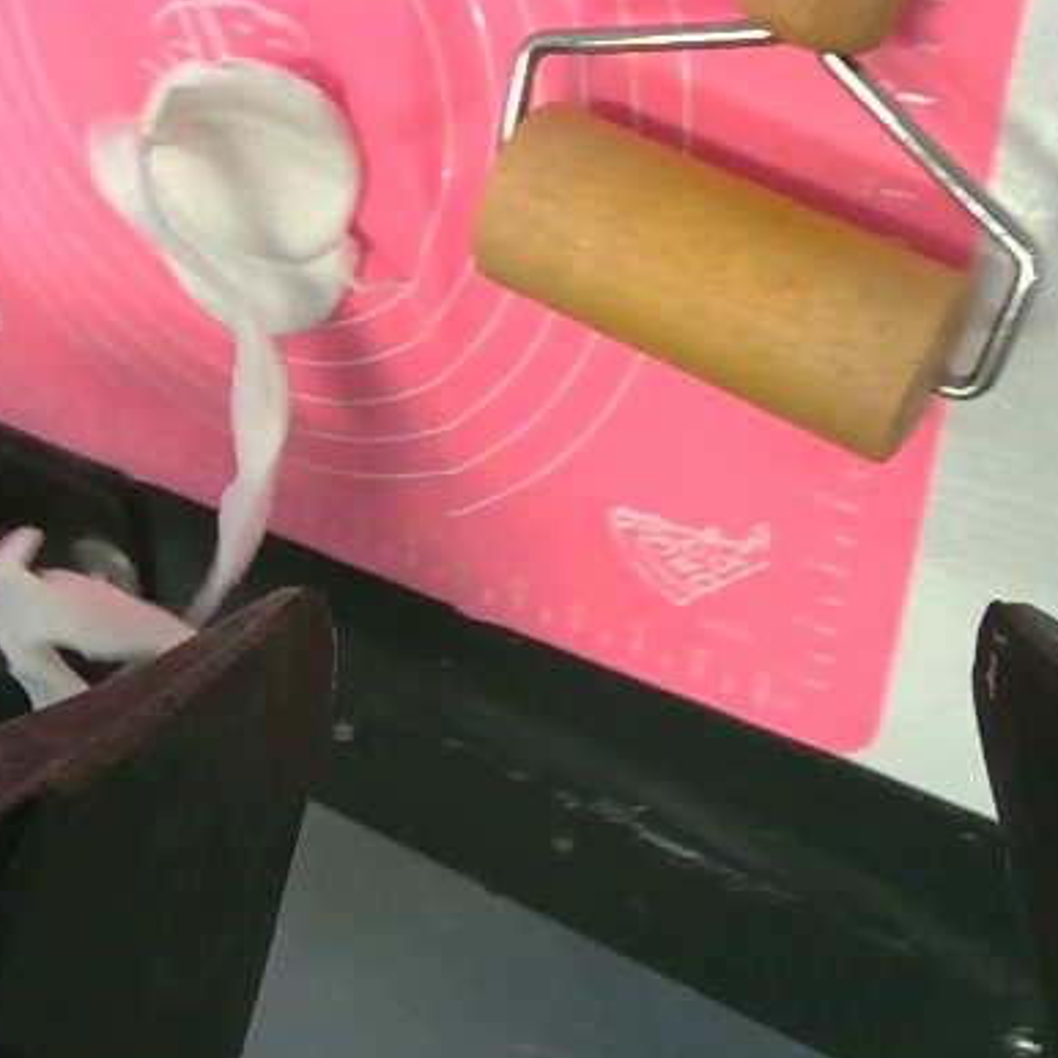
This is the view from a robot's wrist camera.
**What is the true length of the wooden rolling pin near (645,242), not its size in pixels?**
9.4 cm

